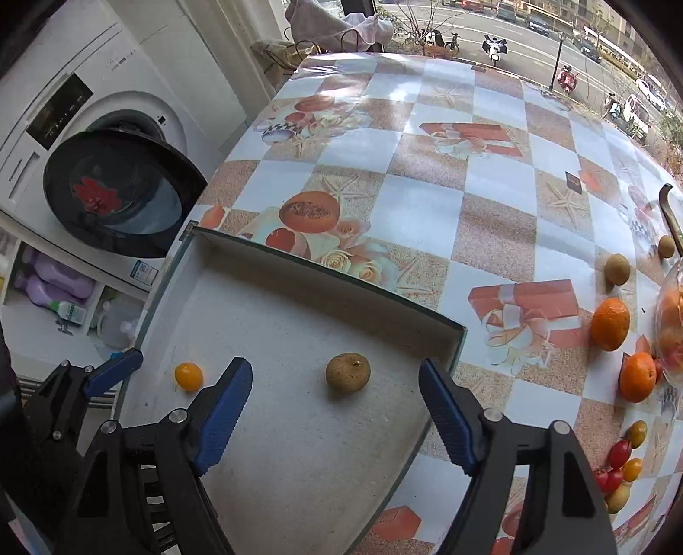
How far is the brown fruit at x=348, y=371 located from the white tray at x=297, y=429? That's roughly 0.057 meters.
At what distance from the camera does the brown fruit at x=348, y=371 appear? It's about 0.138 meters away.
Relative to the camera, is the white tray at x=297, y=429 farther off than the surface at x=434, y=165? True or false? False
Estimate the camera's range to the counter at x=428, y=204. Maybe 0.193 meters.
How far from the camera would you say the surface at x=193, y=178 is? About 0.426 meters from the camera.
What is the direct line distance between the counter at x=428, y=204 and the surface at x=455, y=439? About 0.167 meters, straight-line.
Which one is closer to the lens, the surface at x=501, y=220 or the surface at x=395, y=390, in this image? Closer: the surface at x=395, y=390
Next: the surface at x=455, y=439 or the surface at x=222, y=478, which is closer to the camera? It looks like the surface at x=455, y=439 is nearer.
